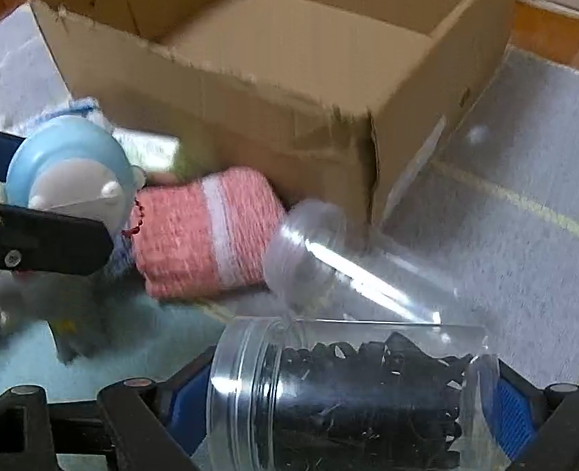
Query: Of the two, the point at x=204, y=5 and the point at x=527, y=90, which one is farther back?
Result: the point at x=204, y=5
Query: Please compute the straight-line distance between the point at x=204, y=5 and the point at x=527, y=90. (in mm) Roughly is fine. Write numbers in words.
Result: three hundred twelve millimetres
Query: The point at x=72, y=288 vs the point at x=258, y=393: is the first one nearer the camera?
Result: no
Query: What's the spatial distance between the point at x=258, y=393 and the point at x=72, y=288? (in mm) Roughly is fine. Write numbers in words.
Result: one hundred sixty-eight millimetres
